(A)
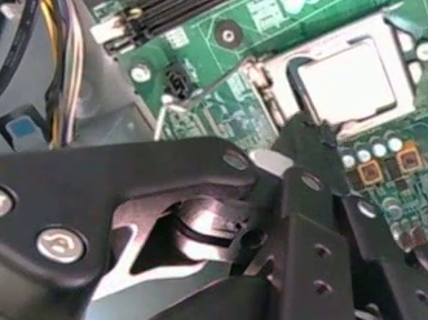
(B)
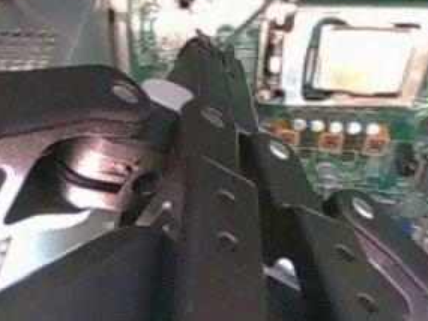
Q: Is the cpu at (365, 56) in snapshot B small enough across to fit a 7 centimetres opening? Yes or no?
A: Yes.
